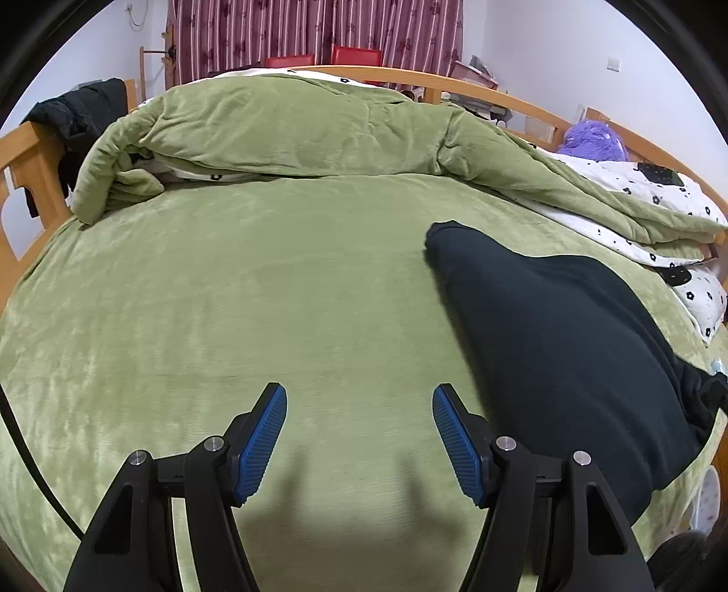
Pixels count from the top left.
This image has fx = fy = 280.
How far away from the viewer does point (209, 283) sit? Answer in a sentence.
From the viewpoint of this photo, point (209, 283) is 28.8 cm away.
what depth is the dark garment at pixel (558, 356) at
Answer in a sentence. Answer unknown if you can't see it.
From the look of it, the dark garment at pixel (558, 356) is 16.6 cm from the camera.
